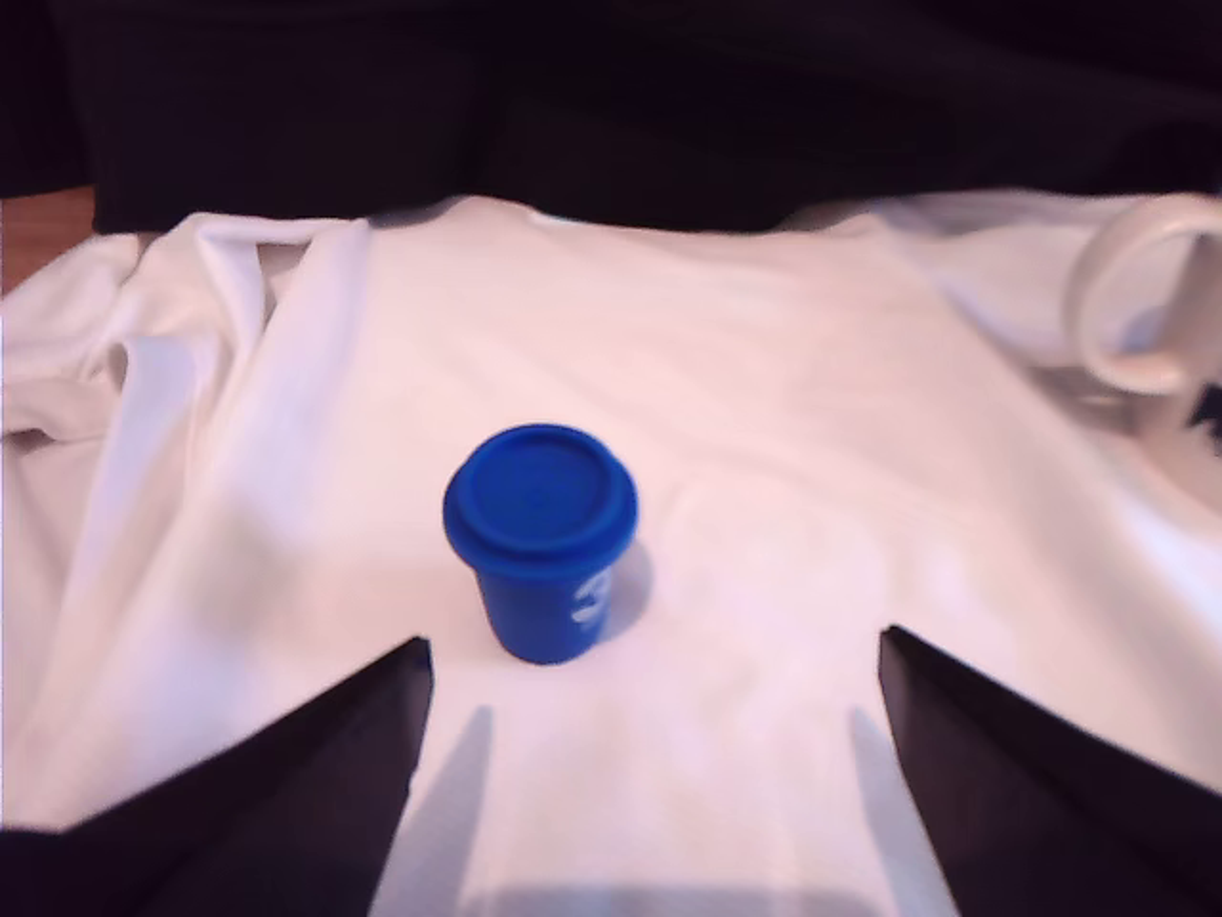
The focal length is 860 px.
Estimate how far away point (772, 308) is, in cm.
26.2
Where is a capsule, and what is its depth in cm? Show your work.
Location: (543, 539)
Edge pixels: (476, 575), (637, 495)
Size in the image = sqrt((637 - 476)^2 + (575 - 495)^2) = 180 px
True size ≈ 2.9 cm
Distance from the camera = focal length * true size / size in the image = 860 * 2.9 / 180 = 13.9 cm
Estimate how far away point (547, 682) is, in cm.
16.8
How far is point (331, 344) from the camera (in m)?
0.241
